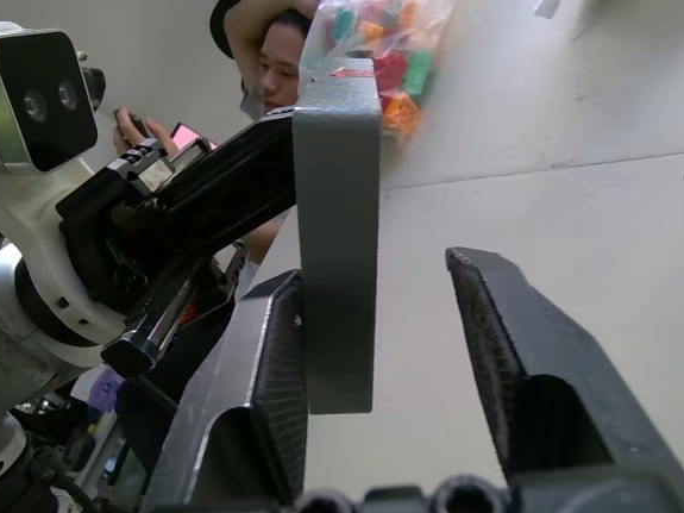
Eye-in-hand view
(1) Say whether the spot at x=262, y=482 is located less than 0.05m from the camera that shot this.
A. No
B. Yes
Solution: A.
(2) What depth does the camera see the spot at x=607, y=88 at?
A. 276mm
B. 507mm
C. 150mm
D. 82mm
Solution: A.
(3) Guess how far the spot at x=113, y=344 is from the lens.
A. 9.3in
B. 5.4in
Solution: B.
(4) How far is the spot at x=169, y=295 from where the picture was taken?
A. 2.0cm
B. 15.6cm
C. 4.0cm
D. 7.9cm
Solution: B.
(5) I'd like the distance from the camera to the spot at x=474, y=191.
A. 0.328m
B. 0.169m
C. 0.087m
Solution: A.
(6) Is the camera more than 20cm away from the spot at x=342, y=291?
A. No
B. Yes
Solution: A.
